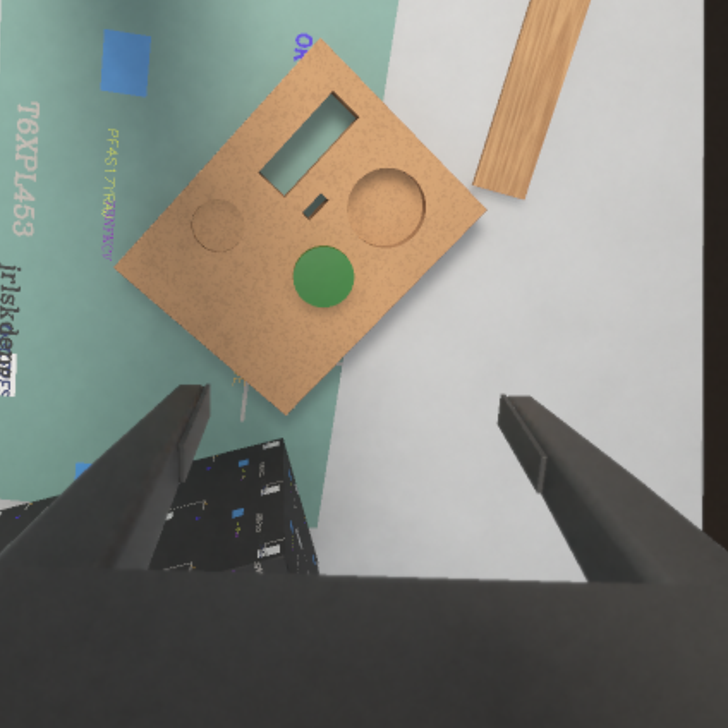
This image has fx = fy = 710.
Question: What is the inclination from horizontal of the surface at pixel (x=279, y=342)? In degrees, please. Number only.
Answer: 0

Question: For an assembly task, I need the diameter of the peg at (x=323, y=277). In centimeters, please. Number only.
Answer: 3.7

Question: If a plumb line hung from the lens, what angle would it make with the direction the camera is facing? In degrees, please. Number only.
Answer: 19

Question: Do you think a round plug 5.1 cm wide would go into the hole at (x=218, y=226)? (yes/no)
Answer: no

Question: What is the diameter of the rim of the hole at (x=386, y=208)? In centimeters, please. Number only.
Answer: 4.8

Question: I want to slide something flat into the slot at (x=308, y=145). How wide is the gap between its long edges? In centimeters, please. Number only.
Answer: 2.1

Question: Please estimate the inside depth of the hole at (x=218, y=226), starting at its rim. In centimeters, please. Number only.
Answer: 0.4

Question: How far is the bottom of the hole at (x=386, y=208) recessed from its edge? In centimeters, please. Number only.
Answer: 1.1

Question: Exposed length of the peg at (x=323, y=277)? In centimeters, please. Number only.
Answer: 0.7

